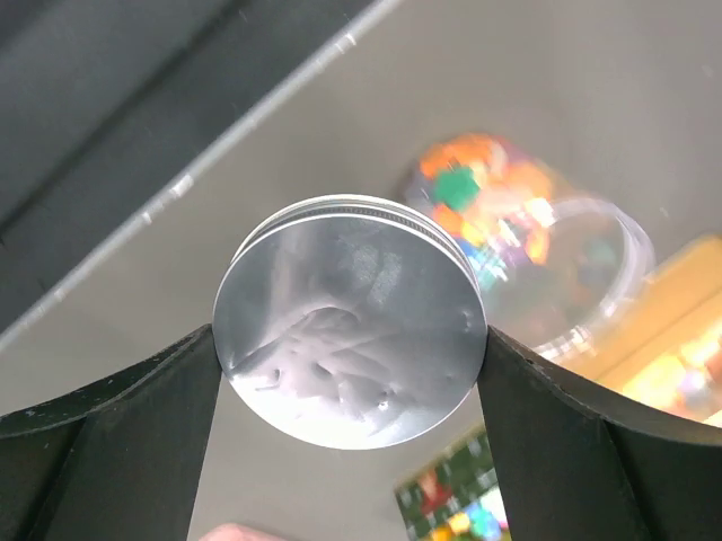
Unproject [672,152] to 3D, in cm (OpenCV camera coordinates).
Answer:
(20.0, -7.8, 28.0)

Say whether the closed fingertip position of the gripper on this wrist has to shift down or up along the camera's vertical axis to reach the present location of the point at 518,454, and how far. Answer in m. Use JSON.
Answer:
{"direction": "down", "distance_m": 0.024}

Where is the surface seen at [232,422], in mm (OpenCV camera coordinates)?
(-90, 105, 311)

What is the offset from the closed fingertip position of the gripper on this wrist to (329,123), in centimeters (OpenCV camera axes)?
(-1.1, -9.4, 6.7)

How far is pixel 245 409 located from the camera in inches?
12.15

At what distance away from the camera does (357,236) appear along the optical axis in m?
0.12

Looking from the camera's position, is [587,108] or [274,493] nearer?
[587,108]

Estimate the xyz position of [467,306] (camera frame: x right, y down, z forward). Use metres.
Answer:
(0.030, 0.009, 0.124)

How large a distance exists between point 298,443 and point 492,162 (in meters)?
0.25

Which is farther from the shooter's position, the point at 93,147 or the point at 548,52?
the point at 548,52

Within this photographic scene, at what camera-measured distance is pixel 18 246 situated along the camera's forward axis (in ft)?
0.72

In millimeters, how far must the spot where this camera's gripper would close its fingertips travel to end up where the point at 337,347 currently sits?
19

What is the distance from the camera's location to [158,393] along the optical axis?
0.311ft

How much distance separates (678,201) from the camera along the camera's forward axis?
304 millimetres

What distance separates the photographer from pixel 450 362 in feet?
0.43

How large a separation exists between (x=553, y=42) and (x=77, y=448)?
25.4 cm

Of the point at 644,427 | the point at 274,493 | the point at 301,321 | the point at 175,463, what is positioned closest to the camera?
the point at 644,427

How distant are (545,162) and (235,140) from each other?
0.18 meters

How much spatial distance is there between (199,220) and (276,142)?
5.7 centimetres

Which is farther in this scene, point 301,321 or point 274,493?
point 274,493

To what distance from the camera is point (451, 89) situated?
22.2cm

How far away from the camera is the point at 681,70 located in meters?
0.25

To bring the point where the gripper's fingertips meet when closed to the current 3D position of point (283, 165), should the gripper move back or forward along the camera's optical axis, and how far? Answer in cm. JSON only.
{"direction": "forward", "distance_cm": 7.2}

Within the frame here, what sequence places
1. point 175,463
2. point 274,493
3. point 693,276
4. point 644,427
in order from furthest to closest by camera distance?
point 274,493 > point 693,276 > point 175,463 > point 644,427

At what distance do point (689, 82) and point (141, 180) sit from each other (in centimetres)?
30.8

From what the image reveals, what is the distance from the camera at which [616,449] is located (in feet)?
0.22

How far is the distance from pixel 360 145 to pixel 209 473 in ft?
0.89
